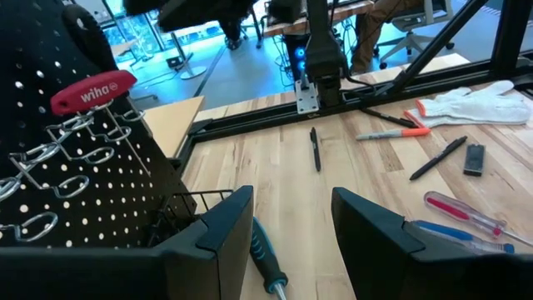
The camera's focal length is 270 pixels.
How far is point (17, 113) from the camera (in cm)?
22.4
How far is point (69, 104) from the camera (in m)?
0.247
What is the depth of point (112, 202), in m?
0.305
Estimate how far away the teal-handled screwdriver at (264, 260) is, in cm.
36.0
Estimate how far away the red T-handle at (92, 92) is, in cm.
24.2
